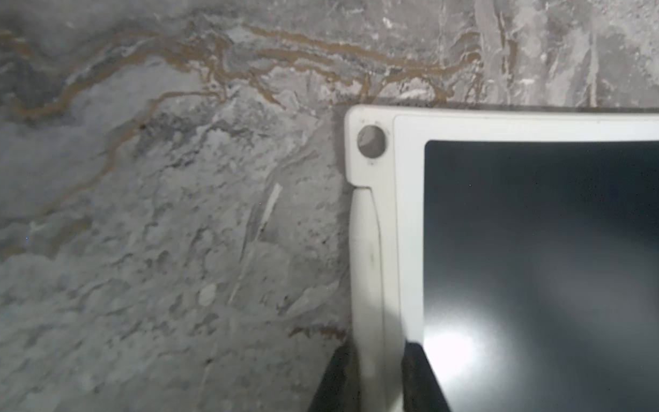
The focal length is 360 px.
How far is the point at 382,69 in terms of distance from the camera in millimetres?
85

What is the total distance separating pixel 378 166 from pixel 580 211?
0.063 metres

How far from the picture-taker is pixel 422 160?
0.295 feet

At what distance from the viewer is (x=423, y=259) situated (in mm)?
90

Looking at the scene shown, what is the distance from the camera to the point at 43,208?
85 millimetres

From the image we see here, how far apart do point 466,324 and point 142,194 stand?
0.082m

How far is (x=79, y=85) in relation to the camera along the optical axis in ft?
0.274

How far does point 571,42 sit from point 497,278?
66 millimetres

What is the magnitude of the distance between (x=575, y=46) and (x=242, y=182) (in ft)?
0.319

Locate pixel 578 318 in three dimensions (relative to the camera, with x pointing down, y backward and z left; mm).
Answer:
(30, -97, -71)

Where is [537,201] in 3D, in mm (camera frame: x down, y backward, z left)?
(-1, -95, -59)

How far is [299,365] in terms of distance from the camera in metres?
0.091

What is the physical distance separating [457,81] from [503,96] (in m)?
0.014

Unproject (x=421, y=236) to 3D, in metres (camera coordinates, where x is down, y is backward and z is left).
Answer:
(0.007, -0.090, -0.024)

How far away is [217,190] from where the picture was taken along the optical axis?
84 millimetres

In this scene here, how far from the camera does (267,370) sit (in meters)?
0.091

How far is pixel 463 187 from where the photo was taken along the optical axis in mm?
92

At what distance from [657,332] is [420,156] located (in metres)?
0.091
